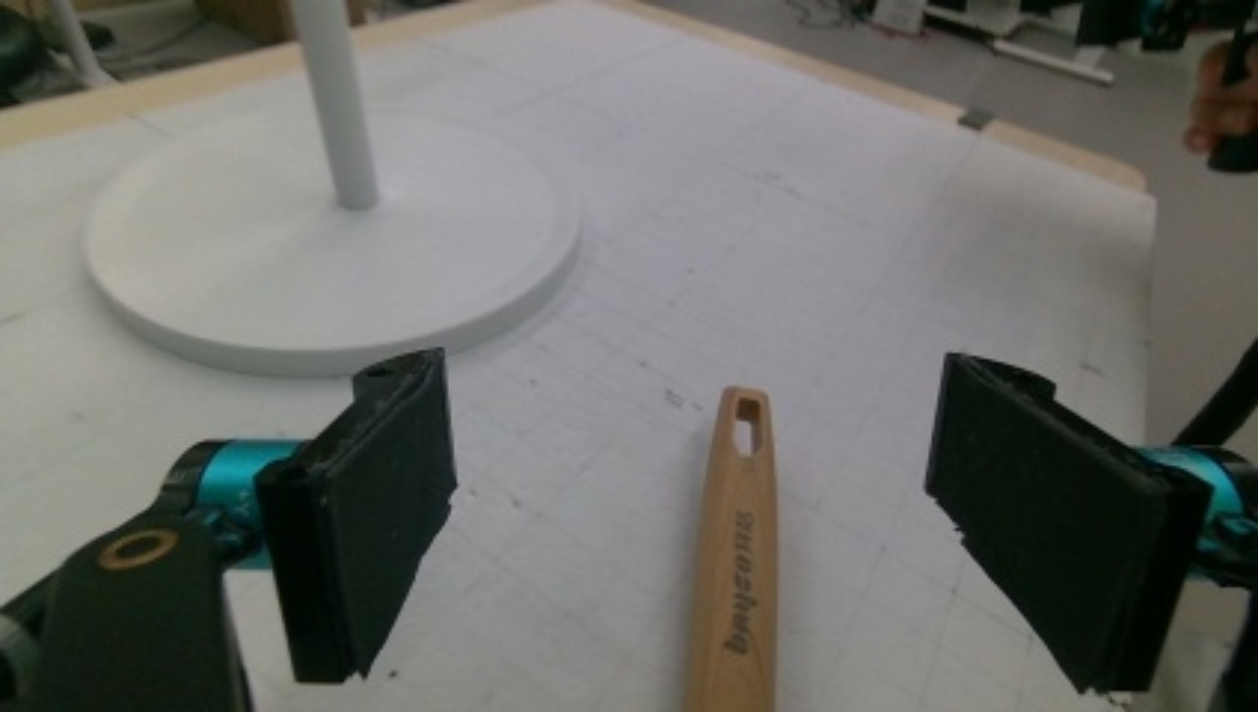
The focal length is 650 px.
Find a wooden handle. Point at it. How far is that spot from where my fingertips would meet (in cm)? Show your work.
Where the fingertips would meet: at (688, 391), depth: about 11.2 cm
Wooden handle: at (731, 674), depth: about 15.3 cm
Forward = object depth - fingertip depth = 15.3 - 11.2 = 4.1 cm
Right of the fingertips: about 1.4 cm
Down from the fingertips: about 7.0 cm
Total distance = sqrt(forward^2 + right^2 + down^2) = sqrt(4.1^2 + 1.4^2 + 7.0^2) = 8.2 cm
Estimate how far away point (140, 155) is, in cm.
32.2
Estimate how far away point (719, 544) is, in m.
0.175
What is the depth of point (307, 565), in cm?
6.4
